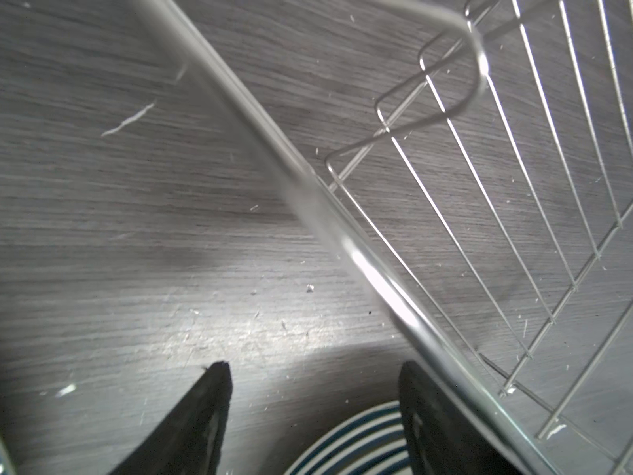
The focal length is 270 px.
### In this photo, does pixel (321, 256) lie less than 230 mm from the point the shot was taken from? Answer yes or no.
yes

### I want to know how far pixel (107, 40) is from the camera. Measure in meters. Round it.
~0.10 m

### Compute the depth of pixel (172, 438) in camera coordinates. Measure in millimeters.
~62 mm

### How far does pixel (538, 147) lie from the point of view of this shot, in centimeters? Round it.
~19 cm

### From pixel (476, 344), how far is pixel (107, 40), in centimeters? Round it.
~28 cm

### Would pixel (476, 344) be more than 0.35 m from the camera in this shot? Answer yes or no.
no

